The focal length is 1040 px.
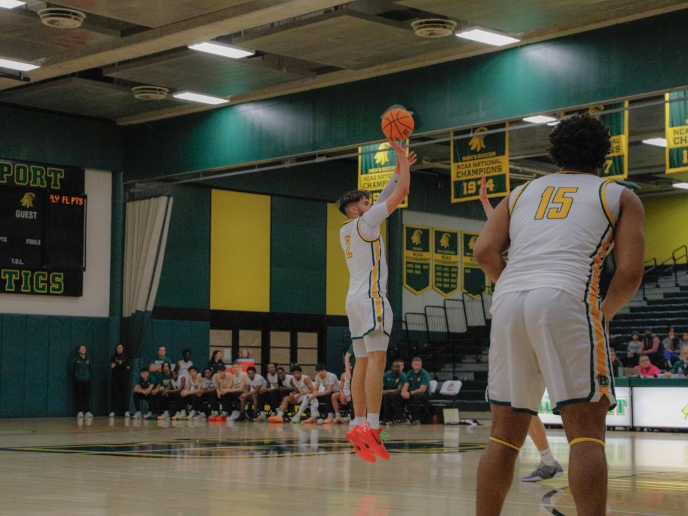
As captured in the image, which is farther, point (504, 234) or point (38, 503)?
point (38, 503)

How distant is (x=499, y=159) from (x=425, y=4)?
413cm

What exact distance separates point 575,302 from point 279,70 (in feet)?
53.4

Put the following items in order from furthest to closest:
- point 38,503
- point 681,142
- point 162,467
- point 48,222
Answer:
point 48,222, point 681,142, point 162,467, point 38,503

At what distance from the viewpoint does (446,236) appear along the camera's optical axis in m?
31.4

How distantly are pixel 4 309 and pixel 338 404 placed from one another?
765 cm

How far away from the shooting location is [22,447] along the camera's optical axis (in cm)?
1161

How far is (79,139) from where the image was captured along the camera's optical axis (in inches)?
953

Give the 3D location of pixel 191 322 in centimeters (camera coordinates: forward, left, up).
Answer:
(2582, 376, -160)

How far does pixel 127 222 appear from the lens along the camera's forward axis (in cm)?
2487

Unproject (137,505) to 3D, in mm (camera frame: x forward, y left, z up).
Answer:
(5626, 1111, -1332)

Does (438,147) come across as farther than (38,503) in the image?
Yes

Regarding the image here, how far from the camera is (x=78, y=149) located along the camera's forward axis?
24.1m

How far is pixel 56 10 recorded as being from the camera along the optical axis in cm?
1602

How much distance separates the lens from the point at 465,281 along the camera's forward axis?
1258 inches

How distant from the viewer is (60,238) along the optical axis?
23.5 meters

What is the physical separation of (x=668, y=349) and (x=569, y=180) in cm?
2077

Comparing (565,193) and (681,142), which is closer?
(565,193)

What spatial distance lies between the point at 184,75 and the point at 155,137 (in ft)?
15.0

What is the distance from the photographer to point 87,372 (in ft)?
77.6

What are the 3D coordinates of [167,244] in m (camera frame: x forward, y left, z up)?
(25.52, 4.30, 0.32)

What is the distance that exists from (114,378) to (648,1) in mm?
14689

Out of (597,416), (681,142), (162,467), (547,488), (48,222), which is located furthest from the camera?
(48,222)
